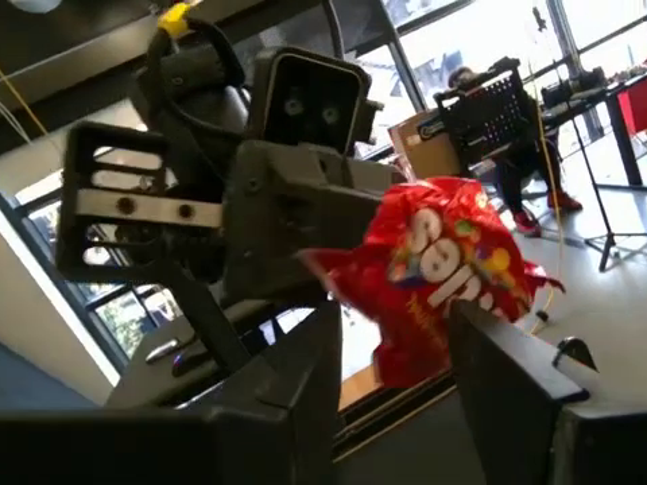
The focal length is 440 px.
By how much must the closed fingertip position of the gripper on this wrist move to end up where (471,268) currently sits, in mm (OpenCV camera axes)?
(20, -11, 6)

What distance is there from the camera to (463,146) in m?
2.228

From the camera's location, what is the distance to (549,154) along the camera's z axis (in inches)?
98.60

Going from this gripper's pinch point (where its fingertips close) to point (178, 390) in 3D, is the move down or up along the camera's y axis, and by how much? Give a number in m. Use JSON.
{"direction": "down", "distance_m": 0.318}

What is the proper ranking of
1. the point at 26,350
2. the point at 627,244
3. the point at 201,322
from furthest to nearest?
the point at 26,350 → the point at 627,244 → the point at 201,322

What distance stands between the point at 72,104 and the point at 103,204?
3.530m

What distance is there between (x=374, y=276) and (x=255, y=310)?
89.8 centimetres

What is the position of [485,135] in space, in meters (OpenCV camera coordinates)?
(0.854, -0.562, 2.213)

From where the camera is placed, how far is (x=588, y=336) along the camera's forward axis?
6.079 feet

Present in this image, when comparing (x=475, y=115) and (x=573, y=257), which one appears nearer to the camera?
(x=475, y=115)

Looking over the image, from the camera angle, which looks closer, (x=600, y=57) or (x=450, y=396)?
(x=450, y=396)

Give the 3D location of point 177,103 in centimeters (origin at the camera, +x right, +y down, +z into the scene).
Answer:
(-7.9, -7.7, 24.5)

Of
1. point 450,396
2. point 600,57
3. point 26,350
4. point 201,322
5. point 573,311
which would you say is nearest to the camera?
point 201,322

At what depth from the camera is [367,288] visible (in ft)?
0.394

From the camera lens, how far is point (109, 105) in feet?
10.448

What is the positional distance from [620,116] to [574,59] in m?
1.543

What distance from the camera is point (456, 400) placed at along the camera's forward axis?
61.7 cm

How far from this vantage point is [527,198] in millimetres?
3147

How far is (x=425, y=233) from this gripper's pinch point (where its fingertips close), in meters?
0.023

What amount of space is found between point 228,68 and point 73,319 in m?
3.656

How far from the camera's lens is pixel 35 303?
326.0 centimetres

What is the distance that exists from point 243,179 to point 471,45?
402.1 cm

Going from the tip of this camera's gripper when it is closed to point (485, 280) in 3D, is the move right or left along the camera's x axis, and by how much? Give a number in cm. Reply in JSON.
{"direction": "right", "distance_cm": 2.4}

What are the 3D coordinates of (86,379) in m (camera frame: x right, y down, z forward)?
(-1.778, 1.034, 3.428)

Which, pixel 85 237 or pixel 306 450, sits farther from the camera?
pixel 85 237

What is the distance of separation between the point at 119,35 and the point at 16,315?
209.2 centimetres

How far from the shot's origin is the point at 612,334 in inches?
70.00
